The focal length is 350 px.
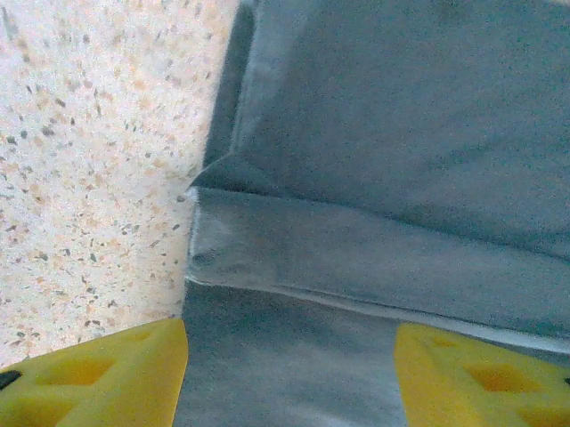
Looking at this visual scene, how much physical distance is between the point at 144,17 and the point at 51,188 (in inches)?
2.89

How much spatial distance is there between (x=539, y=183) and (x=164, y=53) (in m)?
0.184

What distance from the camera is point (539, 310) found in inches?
5.89

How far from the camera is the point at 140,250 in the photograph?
0.137m

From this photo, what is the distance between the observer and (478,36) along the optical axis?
15.9 cm

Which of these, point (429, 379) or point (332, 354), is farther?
point (332, 354)

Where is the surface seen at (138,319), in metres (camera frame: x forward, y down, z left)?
(0.139, 0.043, 0.059)

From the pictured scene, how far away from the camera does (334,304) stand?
143 mm

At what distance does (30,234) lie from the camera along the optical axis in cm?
12.8

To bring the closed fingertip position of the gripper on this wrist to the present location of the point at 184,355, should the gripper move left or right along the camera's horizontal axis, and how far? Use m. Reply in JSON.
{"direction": "left", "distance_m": 0.029}

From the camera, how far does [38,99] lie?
125 millimetres

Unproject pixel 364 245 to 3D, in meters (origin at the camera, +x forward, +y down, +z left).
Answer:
(0.141, 0.013, -0.032)

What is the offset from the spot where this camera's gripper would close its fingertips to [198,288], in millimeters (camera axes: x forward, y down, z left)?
(46, -4, 36)

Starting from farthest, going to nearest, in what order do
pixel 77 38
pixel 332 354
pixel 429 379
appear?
pixel 332 354
pixel 77 38
pixel 429 379

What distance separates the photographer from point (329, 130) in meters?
0.149

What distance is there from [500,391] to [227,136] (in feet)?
0.384

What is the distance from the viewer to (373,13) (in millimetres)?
146

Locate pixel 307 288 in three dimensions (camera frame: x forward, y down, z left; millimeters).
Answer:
(140, 31, -9)

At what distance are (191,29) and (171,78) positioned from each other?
0.021 meters

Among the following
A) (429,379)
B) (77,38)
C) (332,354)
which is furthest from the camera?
(332,354)

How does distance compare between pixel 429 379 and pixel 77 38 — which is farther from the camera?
pixel 77 38

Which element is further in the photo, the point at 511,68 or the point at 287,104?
the point at 511,68

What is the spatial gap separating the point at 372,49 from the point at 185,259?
0.119 meters

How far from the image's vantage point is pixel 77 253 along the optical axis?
0.132 meters

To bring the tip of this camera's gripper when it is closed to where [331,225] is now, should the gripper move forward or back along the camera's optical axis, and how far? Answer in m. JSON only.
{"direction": "forward", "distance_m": 0.046}

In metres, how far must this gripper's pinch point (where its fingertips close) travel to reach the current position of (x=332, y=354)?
0.068

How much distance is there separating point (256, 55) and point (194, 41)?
2.4 centimetres
